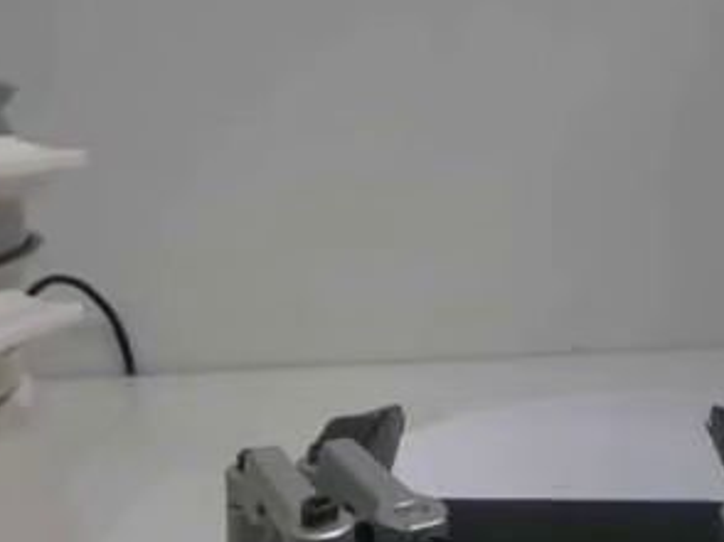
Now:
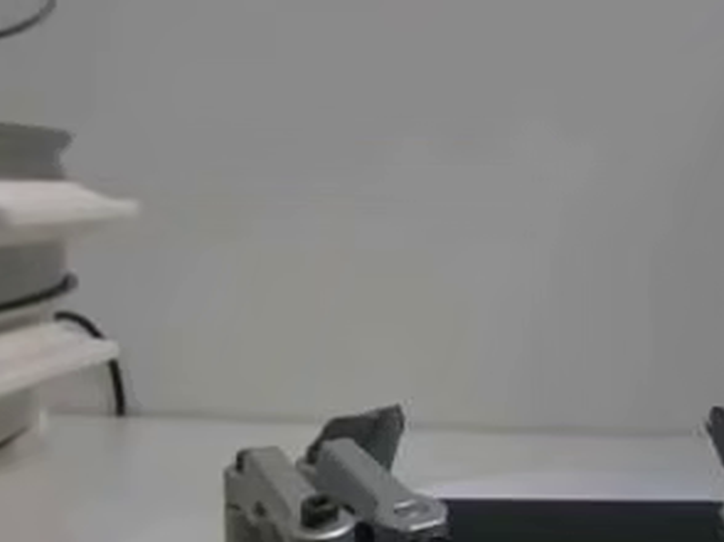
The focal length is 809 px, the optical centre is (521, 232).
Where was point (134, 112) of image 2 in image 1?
[101, 60]
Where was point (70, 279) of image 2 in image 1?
[33, 238]
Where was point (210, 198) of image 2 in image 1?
[192, 144]
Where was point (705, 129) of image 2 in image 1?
[706, 21]
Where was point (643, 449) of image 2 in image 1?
[665, 364]
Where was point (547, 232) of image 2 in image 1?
[547, 148]
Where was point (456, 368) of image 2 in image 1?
[465, 297]
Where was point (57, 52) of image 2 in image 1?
[13, 5]
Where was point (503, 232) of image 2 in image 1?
[501, 152]
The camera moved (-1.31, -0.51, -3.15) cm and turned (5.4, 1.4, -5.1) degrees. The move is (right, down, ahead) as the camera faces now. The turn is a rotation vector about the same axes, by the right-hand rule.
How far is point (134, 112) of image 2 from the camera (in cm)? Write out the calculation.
Match in image 1: (101, 60)
Lens distortion: small
Corrected for the turn = (101, 60) rotated by (-5.4, -1.4, 5.1) degrees = (97, 99)
Disparity in x = 97 - 134 = -37 px
Pixels from centre = 97 - 521 = -424 px
Depth = (focal length * move right - pixels from centre * move ahead) / disparity = (809 * (-1.31) - (-424) * (-3.15)) / (-37) = (-1059.79 - 1335.6) / (-37) = -2395.39 / (-37) = 64.7 cm
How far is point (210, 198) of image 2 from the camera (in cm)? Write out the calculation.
Match in image 1: (192, 144)
Lens distortion: small
Corrected for the turn = (192, 144) rotated by (-5.4, -1.4, 5.1) degrees = (177, 190)
Disparity in x = 177 - 210 = -33 px
Pixels from centre = 177 - 521 = -344 px
Depth = (focal length * move right - pixels from centre * move ahead) / disparity = (809 * (-1.31) - (-344) * (-3.15)) / (-33) = (-1059.79 - 1083.6) / (-33) = -2143.39 / (-33) = 65.0 cm
